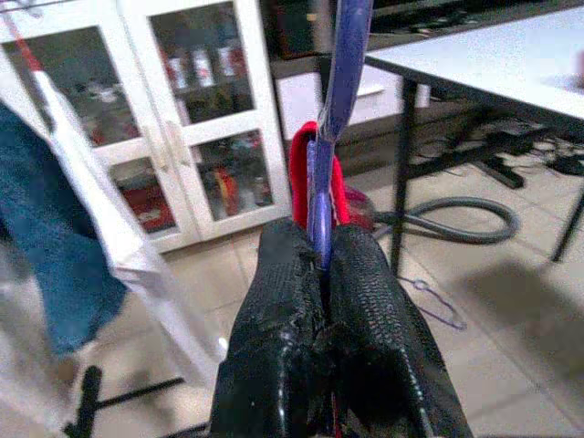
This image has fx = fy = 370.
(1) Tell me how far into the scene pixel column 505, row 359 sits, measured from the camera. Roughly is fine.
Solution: ~87 cm
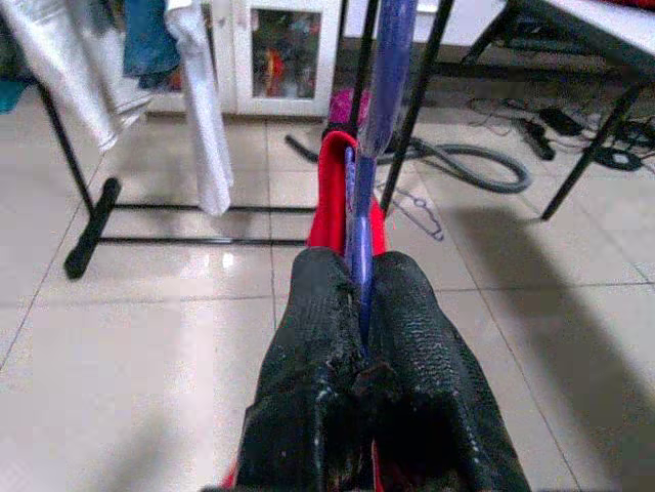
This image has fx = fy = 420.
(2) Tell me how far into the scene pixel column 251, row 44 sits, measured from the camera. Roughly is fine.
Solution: ~139 cm
